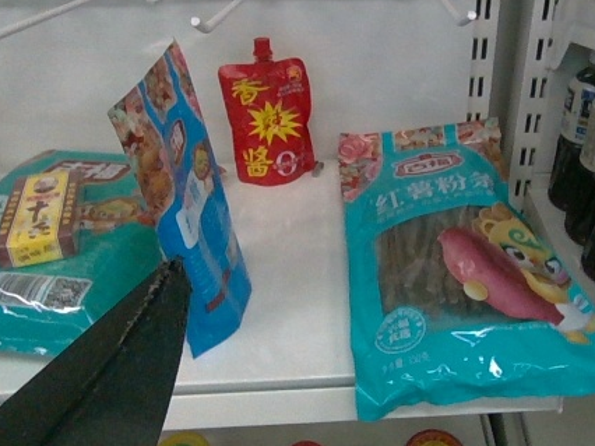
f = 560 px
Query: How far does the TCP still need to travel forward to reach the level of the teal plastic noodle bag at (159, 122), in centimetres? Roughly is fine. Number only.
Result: 28
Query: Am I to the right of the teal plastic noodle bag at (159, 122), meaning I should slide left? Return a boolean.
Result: True
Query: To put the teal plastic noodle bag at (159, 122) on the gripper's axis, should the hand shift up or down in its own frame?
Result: down
